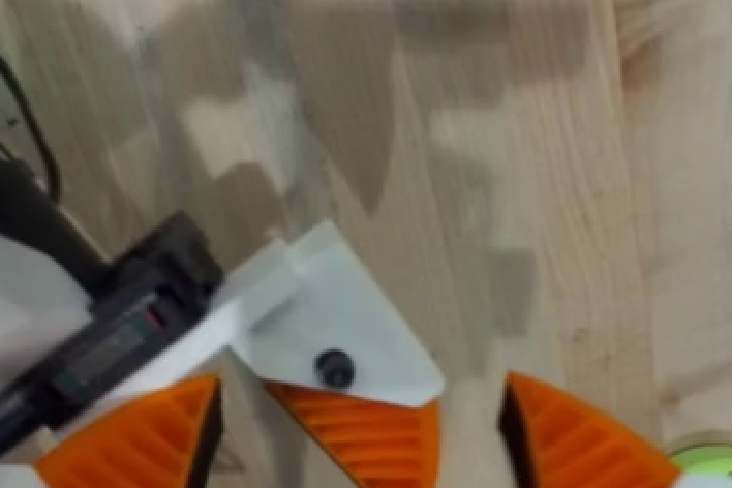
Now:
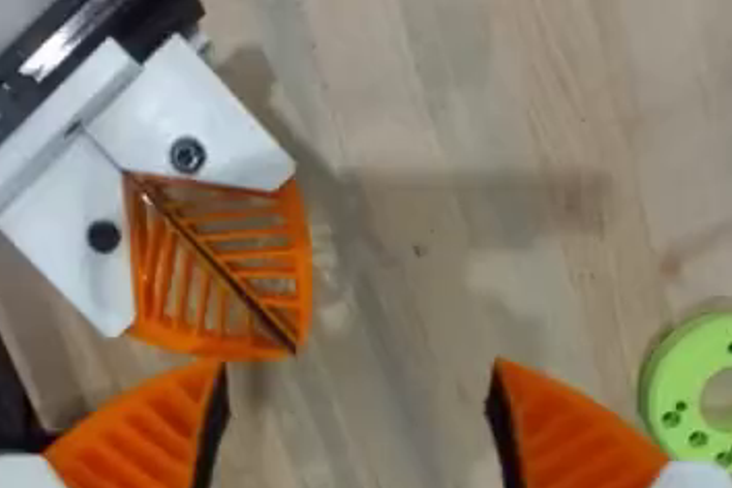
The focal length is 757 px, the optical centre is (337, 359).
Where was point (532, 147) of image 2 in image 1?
[546, 279]
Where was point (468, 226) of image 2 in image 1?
[471, 352]
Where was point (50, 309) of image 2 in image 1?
hidden
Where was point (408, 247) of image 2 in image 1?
hidden
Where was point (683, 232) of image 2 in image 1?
[687, 369]
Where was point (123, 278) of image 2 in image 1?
out of view
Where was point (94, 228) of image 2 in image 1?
out of view
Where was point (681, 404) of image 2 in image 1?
out of view
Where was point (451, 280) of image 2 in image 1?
[450, 402]
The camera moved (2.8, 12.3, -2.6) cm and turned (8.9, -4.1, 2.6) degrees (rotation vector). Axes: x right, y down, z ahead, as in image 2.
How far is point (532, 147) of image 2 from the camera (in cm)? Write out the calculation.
In image 1: (546, 279)
Lens distortion: small
Corrected for the turn = (546, 279) rotated by (-8.9, 4.1, -2.6) degrees = (603, 386)
Parallax in y = 386 - 147 = 239 px
Pixels from centre = 386 - 359 = 27 px
Depth = (focal length * move down - pixels from centre * move ahead) / parallax = (757 * 12.3 - 27 * (-2.6)) / 239 = (9311.1 - (-70.2)) / 239 = 9381.3 / 239 = 39.3 cm
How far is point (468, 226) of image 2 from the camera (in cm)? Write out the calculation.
In image 1: (471, 352)
Lens distortion: small
Corrected for the turn = (471, 352) rotated by (-8.9, 4.1, -2.6) degrees = (532, 464)
Parallax in y = 464 - 226 = 238 px
Pixels from centre = 464 - 359 = 105 px
Depth = (focal length * move down - pixels from centre * move ahead) / parallax = (757 * 12.3 - 105 * (-2.6)) / 238 = (9311.1 - (-273)) / 238 = 9584.1 / 238 = 40.3 cm
